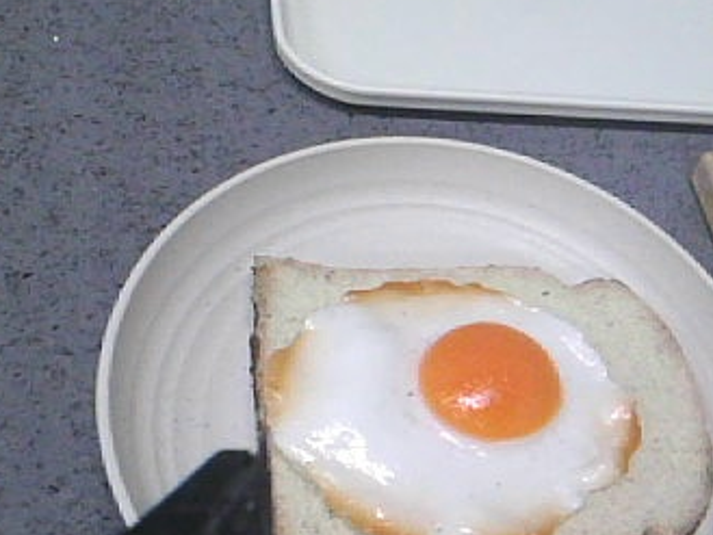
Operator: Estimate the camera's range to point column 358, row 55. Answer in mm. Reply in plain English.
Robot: Along the camera's viewing axis, point column 358, row 55 is 427 mm out.
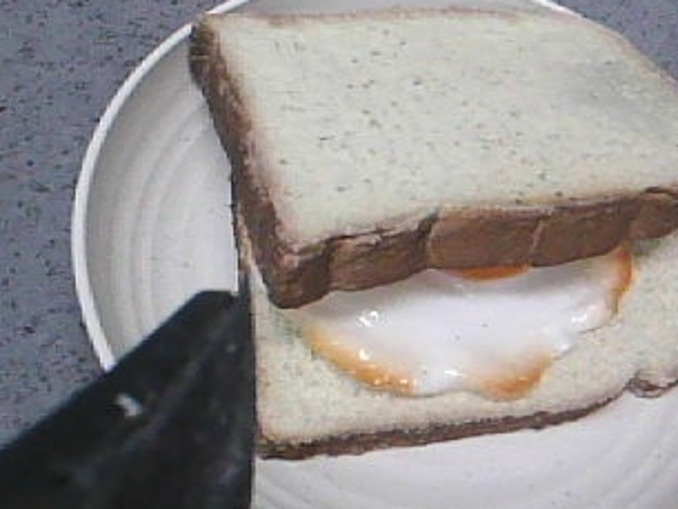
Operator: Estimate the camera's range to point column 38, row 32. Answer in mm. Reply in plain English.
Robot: Along the camera's viewing axis, point column 38, row 32 is 353 mm out.
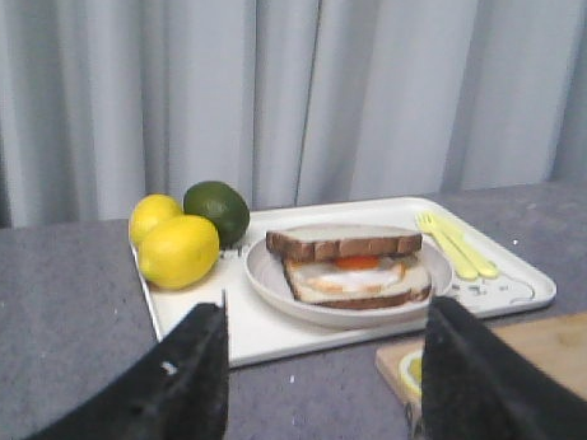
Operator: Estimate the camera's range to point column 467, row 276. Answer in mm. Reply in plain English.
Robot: Along the camera's viewing axis, point column 467, row 276 is 624 mm out.
